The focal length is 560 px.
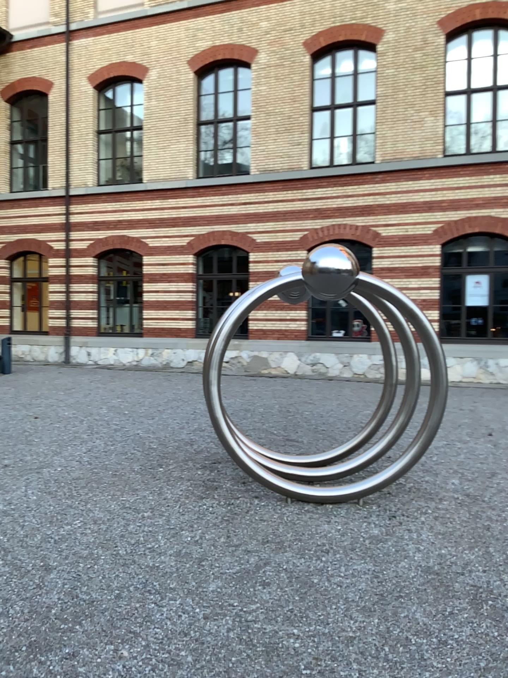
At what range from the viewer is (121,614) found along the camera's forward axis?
292cm

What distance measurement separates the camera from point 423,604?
10.1 ft

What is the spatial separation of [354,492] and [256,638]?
87.6 inches

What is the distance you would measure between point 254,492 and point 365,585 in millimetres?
1740

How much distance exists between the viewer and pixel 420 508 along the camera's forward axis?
452cm

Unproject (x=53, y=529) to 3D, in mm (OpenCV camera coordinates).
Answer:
(-1433, 1418, 4008)

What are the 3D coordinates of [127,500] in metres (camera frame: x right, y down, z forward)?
(-1.04, 1.39, 4.61)

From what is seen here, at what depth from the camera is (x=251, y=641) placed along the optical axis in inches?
107

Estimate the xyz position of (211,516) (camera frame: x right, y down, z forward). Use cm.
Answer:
(-32, 143, 432)

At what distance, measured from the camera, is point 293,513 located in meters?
4.42

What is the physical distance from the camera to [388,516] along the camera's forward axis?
4359 millimetres

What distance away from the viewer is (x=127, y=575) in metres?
3.36

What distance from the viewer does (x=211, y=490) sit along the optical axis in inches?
194

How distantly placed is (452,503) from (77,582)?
2.99 m

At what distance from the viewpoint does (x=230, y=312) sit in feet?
15.9
